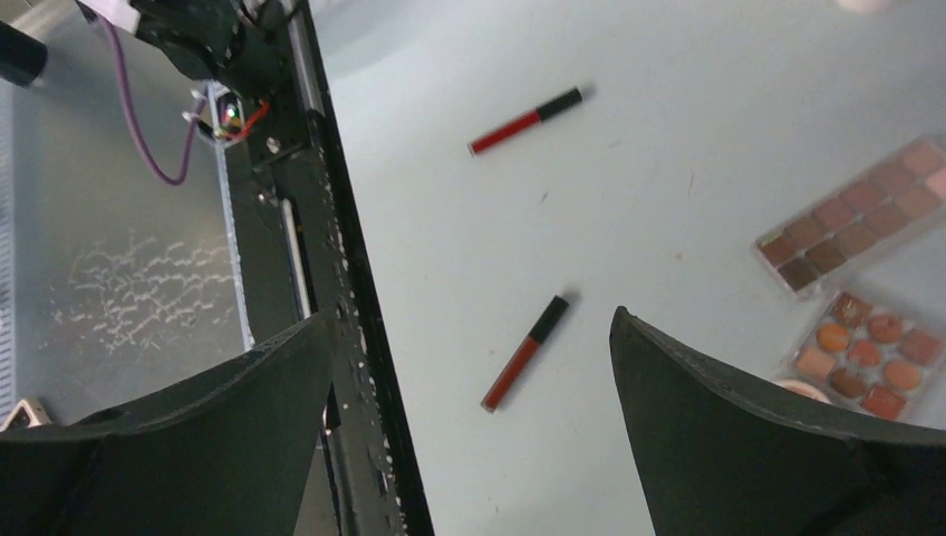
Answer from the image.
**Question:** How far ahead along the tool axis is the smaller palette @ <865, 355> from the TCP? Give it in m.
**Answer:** 0.067

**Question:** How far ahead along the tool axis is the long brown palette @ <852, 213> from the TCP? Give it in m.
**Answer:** 0.151

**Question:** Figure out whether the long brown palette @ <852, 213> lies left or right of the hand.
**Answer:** right

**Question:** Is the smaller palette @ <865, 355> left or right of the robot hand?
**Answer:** right

